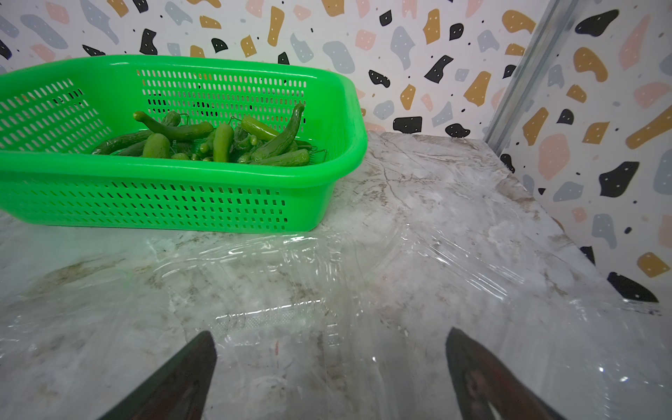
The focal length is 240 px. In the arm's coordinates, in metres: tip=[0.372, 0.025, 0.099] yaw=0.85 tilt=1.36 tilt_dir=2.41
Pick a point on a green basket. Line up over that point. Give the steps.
Green basket: at (68, 104)
Spot straight below the gripper: (322, 406)
Error right in the image ~ -0.327 m
Error up in the image ~ 0.256 m
Image right, in the arm's axes = (cos(yaw), sin(yaw)) = (cos(0.85), sin(0.85)) = (0.660, 0.751)
Image up, in the arm's axes = (-sin(yaw), cos(yaw)) = (-0.751, 0.660)
Move = error right * image right + error up * image up = -0.327 * (0.660, 0.751) + 0.256 * (-0.751, 0.660) = (-0.408, -0.077) m
Goal = tip + move = (0.372, 0.025) + (-0.408, -0.077) = (-0.036, -0.052) m
Distance to move = sqrt((-0.408)**2 + (-0.077)**2) = 0.415 m
Lined up before the move (within 0.02 m)? 0.415 >= 0.02, so no
